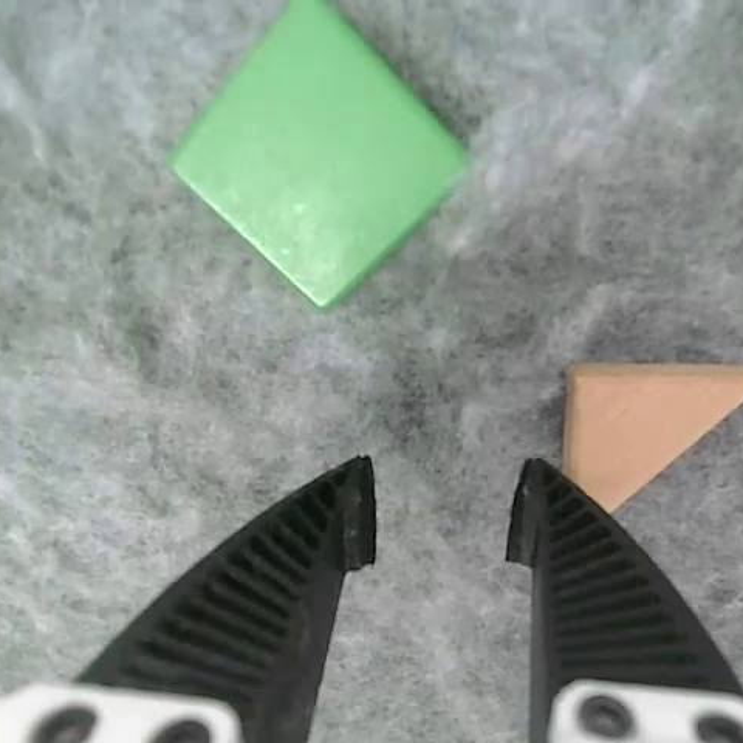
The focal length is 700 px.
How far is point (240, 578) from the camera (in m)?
0.095
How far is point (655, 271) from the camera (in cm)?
12.5
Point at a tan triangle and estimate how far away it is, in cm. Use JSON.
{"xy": [646, 420], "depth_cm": 12.5}
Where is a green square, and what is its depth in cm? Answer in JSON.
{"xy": [318, 155], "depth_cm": 11.0}
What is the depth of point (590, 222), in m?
0.123
